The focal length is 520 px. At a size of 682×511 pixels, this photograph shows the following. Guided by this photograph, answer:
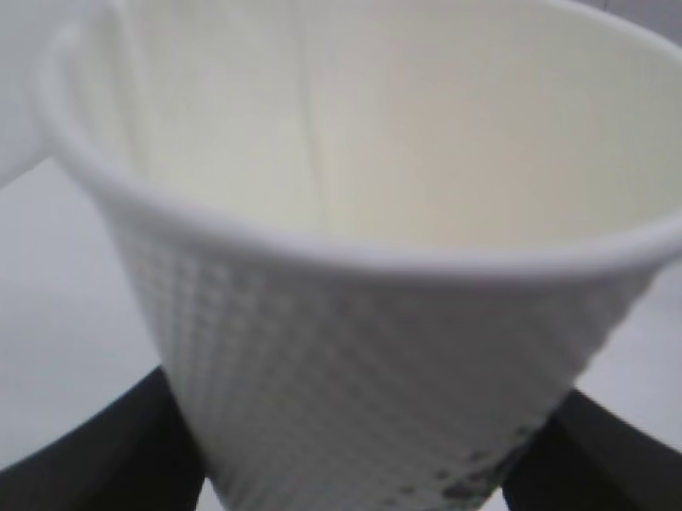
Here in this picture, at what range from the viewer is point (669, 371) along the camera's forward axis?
29.8cm

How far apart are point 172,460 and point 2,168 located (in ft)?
1.58

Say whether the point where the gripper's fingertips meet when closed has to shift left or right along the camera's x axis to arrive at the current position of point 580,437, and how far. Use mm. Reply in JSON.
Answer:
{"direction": "right", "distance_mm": 33}

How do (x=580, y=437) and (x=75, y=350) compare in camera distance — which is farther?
(x=75, y=350)

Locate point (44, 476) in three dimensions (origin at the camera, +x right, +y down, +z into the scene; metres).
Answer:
(-0.038, 0.031, 0.068)

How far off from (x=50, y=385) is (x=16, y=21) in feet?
1.05

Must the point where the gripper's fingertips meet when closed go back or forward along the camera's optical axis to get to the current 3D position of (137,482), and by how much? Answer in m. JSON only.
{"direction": "back", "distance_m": 0.043}

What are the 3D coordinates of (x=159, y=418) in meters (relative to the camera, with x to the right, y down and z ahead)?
(-0.030, 0.029, 0.086)

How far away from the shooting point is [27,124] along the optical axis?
483 millimetres

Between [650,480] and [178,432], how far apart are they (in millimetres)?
73

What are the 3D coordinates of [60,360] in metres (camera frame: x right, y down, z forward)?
(-0.162, 0.070, 0.305)

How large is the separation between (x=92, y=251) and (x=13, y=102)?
7.29 inches

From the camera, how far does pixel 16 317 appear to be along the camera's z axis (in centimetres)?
33.4

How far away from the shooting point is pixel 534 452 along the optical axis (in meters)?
0.09

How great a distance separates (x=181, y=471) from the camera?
0.10 metres

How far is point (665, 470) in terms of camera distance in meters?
0.07

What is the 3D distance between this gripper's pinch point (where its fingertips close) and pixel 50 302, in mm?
294

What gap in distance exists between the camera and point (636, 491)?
64 mm

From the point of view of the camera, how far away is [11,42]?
44.3 cm

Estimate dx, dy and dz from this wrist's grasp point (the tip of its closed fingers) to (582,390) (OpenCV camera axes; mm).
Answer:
(129, 51, 167)

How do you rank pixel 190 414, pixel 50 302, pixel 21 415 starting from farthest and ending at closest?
pixel 50 302 > pixel 21 415 > pixel 190 414

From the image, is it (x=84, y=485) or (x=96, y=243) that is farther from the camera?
(x=96, y=243)

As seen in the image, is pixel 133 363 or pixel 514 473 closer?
pixel 514 473

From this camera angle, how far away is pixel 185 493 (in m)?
0.10

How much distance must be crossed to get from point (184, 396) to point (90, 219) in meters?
0.37

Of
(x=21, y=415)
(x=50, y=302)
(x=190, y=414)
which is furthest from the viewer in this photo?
(x=50, y=302)
